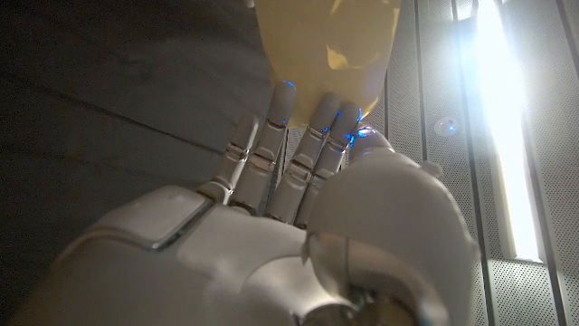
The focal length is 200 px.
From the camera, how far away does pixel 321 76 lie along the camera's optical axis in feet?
0.416

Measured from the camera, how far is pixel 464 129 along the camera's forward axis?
111.2 cm

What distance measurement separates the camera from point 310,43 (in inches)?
4.63

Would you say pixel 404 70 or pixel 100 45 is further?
pixel 404 70

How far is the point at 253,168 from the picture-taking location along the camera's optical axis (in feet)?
0.377

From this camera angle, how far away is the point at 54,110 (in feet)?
1.003

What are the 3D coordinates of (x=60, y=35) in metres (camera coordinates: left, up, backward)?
(0.368, 0.196, -0.318)

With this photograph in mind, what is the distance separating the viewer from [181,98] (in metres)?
0.465

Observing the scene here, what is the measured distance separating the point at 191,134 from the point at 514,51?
5.237ft

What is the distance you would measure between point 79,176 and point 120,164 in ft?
0.183

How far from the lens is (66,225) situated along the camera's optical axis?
30.9cm

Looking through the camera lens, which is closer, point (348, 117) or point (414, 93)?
point (348, 117)

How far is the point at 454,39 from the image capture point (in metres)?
1.272

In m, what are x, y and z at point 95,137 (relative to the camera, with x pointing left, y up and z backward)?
(0.335, 0.052, -0.341)

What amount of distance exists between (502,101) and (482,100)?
77mm

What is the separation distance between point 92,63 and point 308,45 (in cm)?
43.1

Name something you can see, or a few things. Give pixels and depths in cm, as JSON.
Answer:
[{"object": "backing", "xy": [330, 41], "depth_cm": 11.8}]

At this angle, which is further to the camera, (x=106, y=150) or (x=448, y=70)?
(x=448, y=70)
